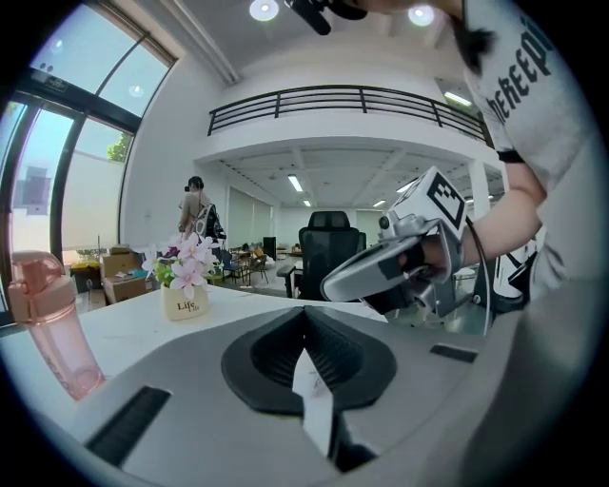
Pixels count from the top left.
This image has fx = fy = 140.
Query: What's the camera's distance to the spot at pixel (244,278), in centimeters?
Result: 322.4 cm
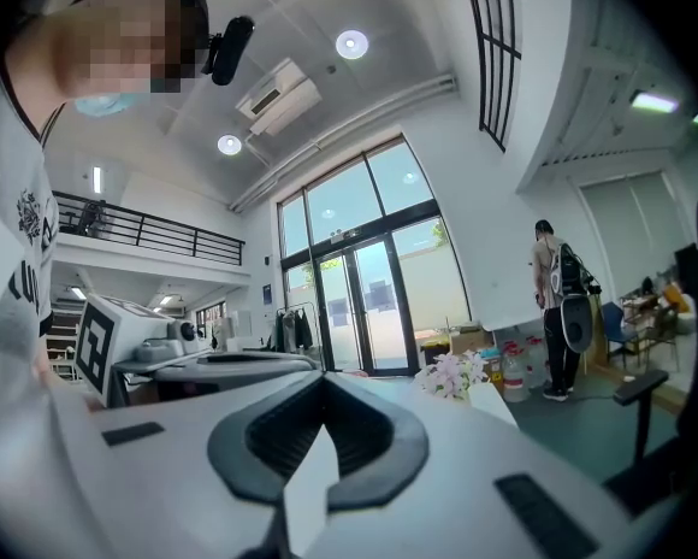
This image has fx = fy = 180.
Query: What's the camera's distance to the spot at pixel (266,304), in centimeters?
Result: 383.5 cm
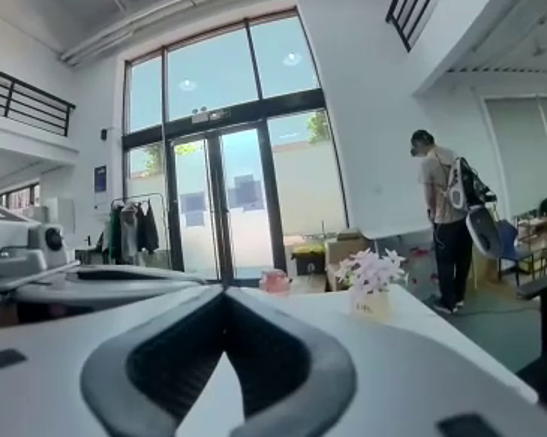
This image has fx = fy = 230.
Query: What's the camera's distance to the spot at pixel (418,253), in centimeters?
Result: 220.4 cm
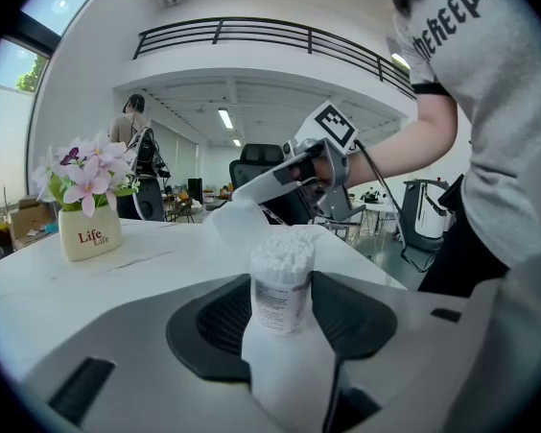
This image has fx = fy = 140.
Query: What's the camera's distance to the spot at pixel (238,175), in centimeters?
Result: 106.6 cm
